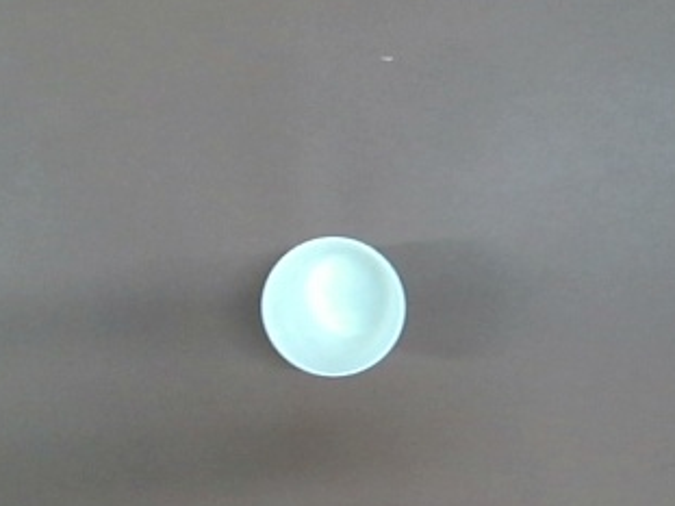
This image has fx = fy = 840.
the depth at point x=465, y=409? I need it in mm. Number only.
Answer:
528
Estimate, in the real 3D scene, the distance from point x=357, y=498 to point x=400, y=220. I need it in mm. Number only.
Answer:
182
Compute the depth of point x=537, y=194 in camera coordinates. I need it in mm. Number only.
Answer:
519
